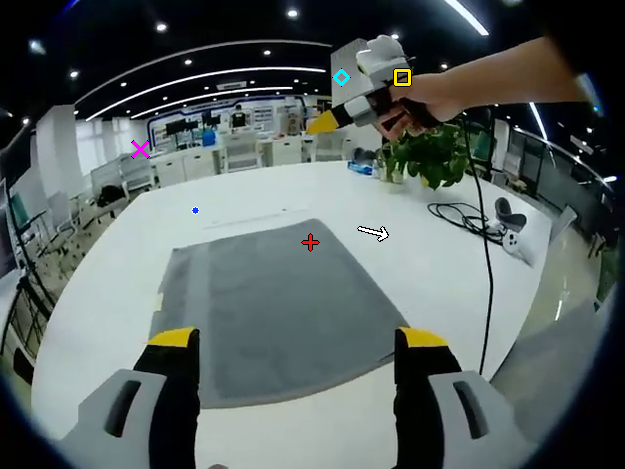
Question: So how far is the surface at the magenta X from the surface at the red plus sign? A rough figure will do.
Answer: 293 cm

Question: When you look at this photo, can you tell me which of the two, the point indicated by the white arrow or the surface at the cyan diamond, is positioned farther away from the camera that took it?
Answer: the surface at the cyan diamond

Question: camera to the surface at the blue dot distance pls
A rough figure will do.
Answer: 61 cm

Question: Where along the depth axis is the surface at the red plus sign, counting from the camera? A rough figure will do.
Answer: 44 cm

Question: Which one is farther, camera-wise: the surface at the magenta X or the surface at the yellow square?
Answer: the surface at the magenta X

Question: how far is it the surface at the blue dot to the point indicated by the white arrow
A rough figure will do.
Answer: 58 cm

